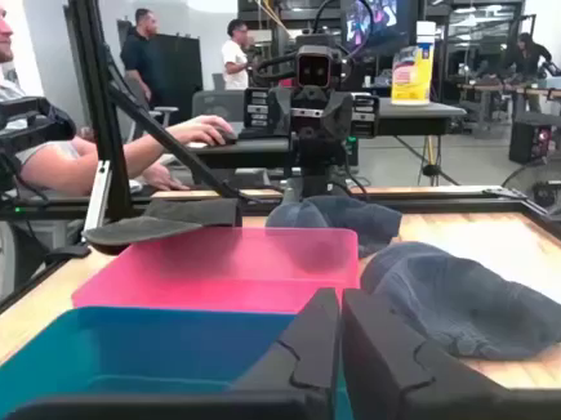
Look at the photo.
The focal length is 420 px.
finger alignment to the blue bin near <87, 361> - 19.0 cm left, then 16.3 cm down
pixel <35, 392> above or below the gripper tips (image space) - below
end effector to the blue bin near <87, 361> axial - 18.7 cm
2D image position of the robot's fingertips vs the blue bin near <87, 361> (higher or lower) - higher
